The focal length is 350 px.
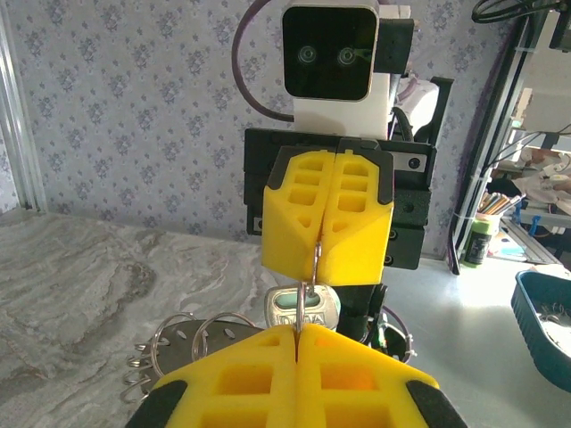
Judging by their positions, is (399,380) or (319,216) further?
(319,216)

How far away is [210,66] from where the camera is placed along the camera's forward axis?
715mm

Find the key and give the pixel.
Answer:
(328, 308)

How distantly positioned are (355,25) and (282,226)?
0.093 m

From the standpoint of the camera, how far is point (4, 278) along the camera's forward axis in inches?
22.96

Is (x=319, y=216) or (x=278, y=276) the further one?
(x=278, y=276)

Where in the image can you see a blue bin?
(544, 321)

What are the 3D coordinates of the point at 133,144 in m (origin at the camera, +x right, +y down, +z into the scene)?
(-0.360, -0.161, 0.801)

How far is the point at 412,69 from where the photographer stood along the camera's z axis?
670 millimetres

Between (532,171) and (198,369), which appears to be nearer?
(198,369)

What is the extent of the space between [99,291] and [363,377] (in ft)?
2.029

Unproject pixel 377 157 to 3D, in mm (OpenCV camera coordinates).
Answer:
(39, -26, 157)

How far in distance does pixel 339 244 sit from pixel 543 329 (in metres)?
0.568

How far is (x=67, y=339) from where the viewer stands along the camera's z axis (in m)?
0.484

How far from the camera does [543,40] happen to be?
1.991 feet

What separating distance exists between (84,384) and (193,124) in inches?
21.02

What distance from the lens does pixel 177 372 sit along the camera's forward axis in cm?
6.8

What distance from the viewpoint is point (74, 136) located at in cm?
80.8

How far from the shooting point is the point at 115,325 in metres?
0.518
